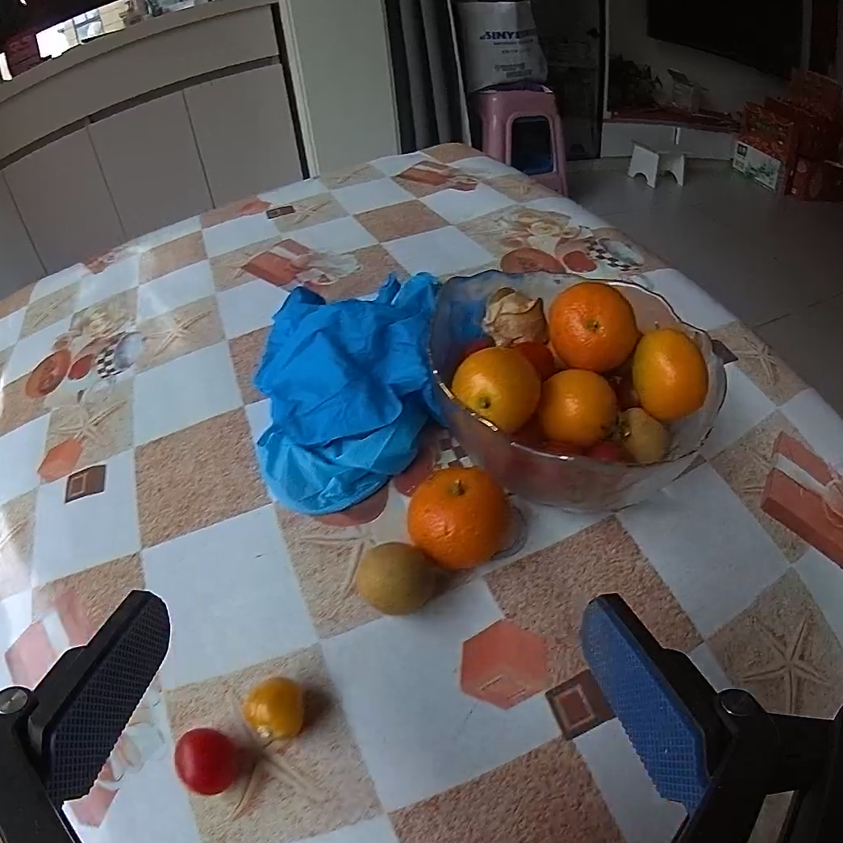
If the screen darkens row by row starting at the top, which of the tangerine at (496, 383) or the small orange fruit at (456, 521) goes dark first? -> The tangerine.
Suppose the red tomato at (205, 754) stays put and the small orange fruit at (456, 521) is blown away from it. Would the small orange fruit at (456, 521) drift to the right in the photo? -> Yes.
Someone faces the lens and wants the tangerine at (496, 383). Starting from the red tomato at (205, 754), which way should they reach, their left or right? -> Left.
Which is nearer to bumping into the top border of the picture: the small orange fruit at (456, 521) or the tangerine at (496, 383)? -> The tangerine.
